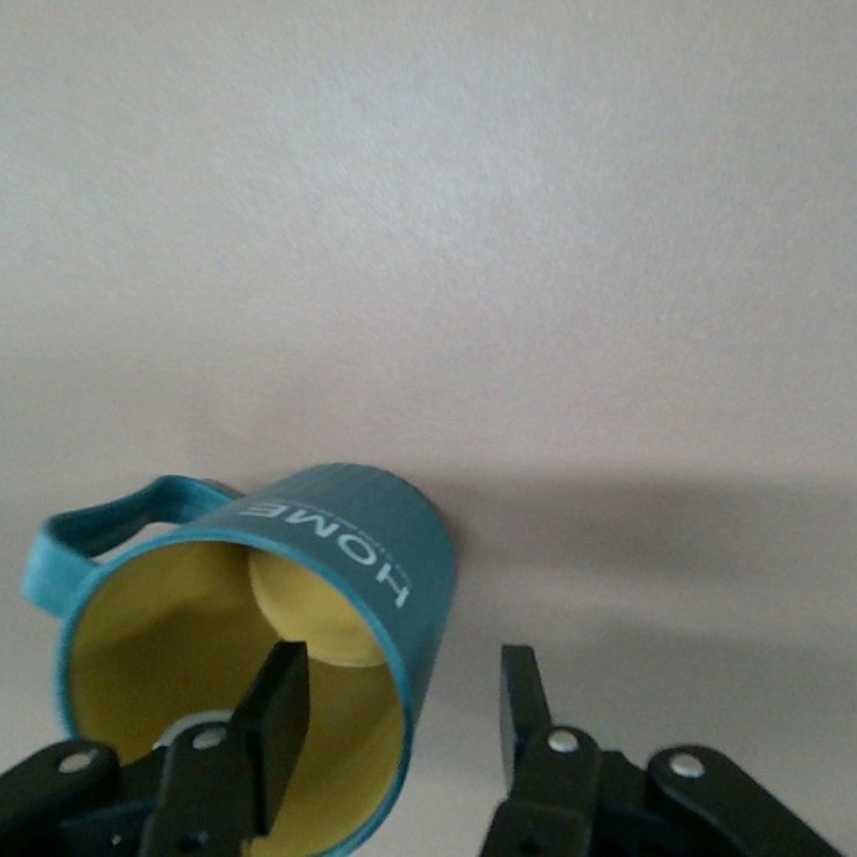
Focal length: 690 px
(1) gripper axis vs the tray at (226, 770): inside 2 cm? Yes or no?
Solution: Not in this picture
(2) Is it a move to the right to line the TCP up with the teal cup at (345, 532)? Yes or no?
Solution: No
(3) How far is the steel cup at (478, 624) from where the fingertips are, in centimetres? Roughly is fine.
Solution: Not in this picture
